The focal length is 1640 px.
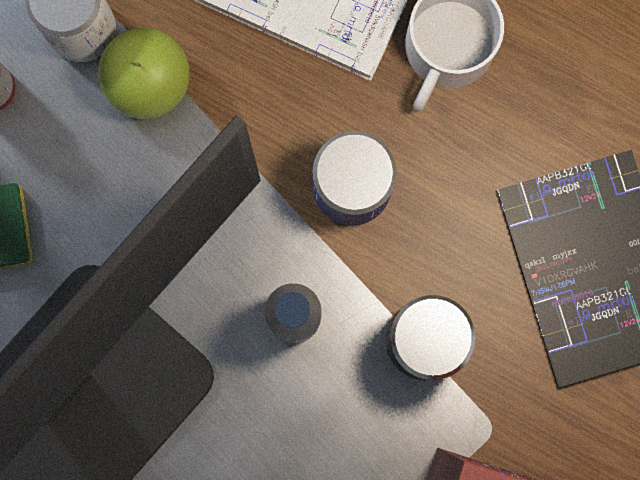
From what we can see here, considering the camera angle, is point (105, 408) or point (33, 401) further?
point (105, 408)

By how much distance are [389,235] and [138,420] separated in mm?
290

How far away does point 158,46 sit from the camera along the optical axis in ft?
4.884

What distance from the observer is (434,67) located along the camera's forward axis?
148.4 centimetres

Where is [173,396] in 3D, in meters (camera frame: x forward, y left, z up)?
(1.522, 0.136, -0.145)

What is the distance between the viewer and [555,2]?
156.6cm

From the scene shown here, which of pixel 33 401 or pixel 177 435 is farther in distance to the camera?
pixel 177 435

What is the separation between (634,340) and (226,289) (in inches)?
15.07

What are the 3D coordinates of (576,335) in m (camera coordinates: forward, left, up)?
(1.527, -0.238, -0.089)

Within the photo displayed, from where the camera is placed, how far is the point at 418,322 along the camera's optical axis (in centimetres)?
142.9

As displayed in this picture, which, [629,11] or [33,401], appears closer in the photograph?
[33,401]

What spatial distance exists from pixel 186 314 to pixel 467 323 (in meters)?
0.276

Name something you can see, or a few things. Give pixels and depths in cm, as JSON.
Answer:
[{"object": "mug", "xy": [452, 42], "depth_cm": 155.8}]

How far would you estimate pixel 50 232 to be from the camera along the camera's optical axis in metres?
1.545

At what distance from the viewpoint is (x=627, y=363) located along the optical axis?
1525 mm

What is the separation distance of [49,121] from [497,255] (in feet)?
1.447

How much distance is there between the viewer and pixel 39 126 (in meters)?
1.554

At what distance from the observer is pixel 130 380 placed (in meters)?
1.523
